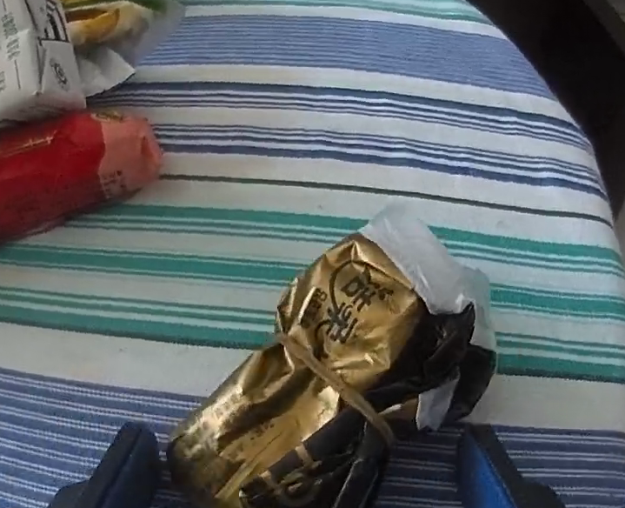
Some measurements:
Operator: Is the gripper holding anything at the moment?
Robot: No, its fingers are apart and nothing appears to be gripped between them.
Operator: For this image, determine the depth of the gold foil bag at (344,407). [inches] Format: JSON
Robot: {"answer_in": 4}
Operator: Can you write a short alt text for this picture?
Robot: A robot gripper reaches toward a few packets lying on a cloth-covered surface.
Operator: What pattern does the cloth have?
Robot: The cloth has blue, green and white stripes of varying widths.
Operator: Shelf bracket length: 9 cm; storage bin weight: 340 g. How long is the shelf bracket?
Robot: The shelf bracket is 9 cm long.
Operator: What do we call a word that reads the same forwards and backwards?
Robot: It is called a palindrome.
